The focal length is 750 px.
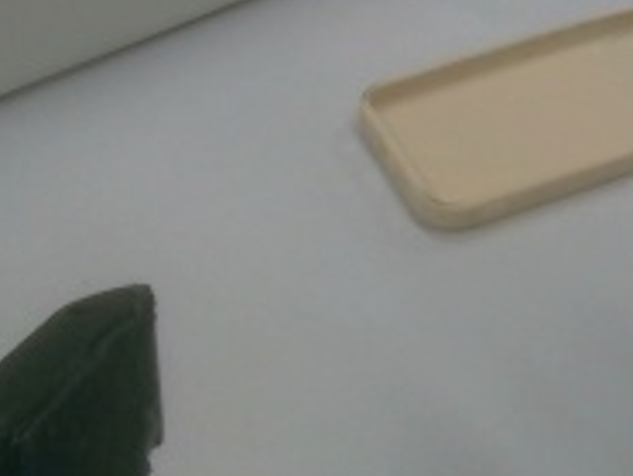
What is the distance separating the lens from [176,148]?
305mm

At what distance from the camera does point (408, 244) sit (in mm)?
258

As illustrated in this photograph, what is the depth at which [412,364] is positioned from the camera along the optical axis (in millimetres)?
225

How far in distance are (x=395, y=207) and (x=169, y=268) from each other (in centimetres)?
8.3

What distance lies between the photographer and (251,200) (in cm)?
28.1

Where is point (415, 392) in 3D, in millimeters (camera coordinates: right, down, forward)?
(30, 46, 218)

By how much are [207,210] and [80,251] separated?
0.155ft

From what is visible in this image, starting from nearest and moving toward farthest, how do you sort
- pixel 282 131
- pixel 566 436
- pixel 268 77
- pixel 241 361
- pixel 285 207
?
pixel 566 436 < pixel 241 361 < pixel 285 207 < pixel 282 131 < pixel 268 77

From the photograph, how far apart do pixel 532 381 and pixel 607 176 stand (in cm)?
9.3

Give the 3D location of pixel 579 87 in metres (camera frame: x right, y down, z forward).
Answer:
(0.109, -0.062, 0.303)

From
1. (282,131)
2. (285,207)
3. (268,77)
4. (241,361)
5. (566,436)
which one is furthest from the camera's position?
(268,77)

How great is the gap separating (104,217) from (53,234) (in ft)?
0.063

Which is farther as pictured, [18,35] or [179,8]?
[179,8]

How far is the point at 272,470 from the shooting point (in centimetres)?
20.7

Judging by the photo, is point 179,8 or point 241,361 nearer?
point 241,361

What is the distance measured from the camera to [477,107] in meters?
0.301

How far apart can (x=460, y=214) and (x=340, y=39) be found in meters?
0.127

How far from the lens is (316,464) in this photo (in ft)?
0.679

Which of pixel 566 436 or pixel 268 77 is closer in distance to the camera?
pixel 566 436

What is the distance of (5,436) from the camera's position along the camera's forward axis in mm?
63

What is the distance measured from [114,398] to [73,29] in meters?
0.288

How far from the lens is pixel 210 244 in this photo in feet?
0.879

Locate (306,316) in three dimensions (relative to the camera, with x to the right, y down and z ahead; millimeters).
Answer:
(-3, 26, 242)
